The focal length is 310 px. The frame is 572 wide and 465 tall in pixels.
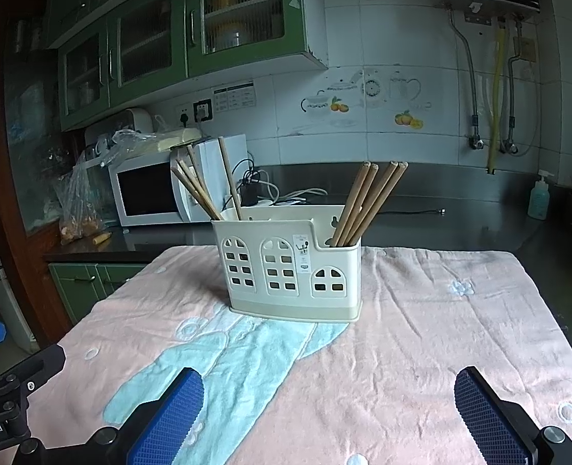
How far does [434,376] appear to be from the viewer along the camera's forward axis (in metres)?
0.282

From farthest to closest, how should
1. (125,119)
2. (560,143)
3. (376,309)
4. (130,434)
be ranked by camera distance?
(125,119)
(560,143)
(376,309)
(130,434)

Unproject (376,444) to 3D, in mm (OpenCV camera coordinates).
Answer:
(76, 184, 221)

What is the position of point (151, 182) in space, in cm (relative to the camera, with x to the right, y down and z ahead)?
(-44.9, -17.6, 97.6)

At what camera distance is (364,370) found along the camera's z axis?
0.312 meters

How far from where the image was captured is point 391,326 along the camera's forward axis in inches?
14.89

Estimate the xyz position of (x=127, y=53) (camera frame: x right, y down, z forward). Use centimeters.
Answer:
(-58.3, -66.2, 89.8)

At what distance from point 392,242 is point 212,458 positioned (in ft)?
1.894

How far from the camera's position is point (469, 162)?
3.192 feet

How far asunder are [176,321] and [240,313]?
0.103 metres

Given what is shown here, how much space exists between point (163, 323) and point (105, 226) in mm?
925

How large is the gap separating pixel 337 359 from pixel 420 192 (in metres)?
0.886

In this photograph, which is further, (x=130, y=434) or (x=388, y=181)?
(x=388, y=181)

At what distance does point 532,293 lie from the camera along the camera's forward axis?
0.391 m

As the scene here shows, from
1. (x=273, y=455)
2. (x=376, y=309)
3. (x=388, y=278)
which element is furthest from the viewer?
(x=388, y=278)

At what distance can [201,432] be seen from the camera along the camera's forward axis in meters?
0.258

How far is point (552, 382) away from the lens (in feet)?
0.736

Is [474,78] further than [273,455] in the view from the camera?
Yes

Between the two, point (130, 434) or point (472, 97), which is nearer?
point (130, 434)

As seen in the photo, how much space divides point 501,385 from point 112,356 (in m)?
0.506

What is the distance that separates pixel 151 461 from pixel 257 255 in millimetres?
343

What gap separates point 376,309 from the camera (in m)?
0.418

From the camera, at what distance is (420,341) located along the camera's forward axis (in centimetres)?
34.0
